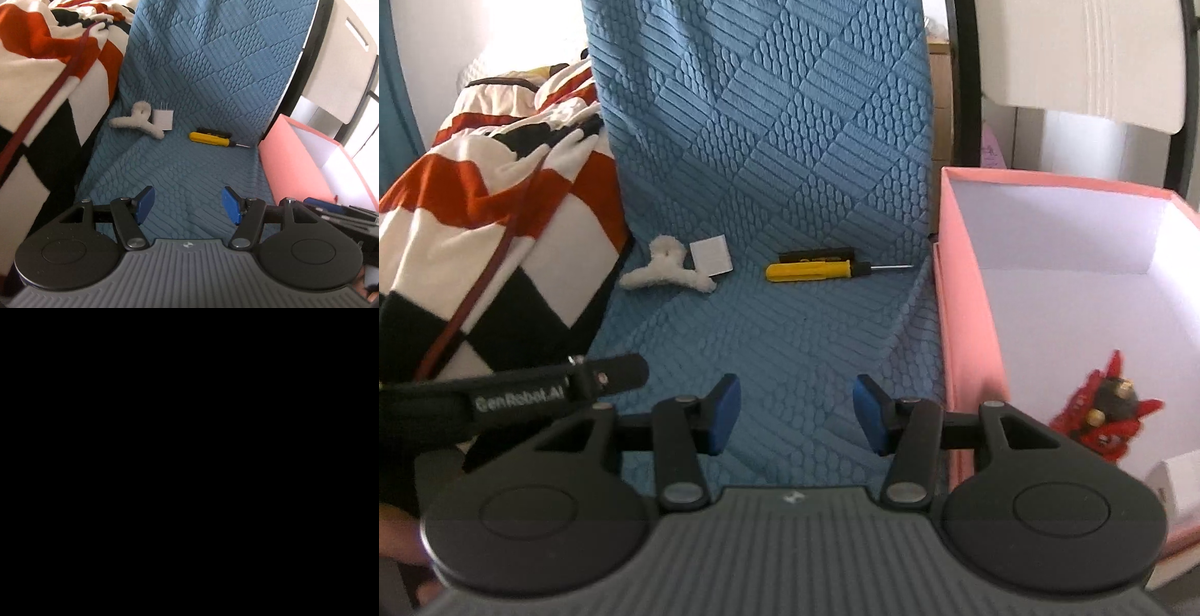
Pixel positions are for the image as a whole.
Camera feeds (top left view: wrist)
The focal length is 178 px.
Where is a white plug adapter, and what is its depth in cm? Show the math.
Pixel: (162, 118)
Opposite edges: (152, 116), (172, 118)
Size in the image = sqrt((172 - 152)^2 + (118 - 116)^2) = 20 px
Physical size: about 4.3 cm
Distance from the camera = focal length * physical size / size in the image = 178 * 4.3 / 20 = 38.3 cm
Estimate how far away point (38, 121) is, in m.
0.131
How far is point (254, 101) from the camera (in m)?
0.369
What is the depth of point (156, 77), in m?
0.336
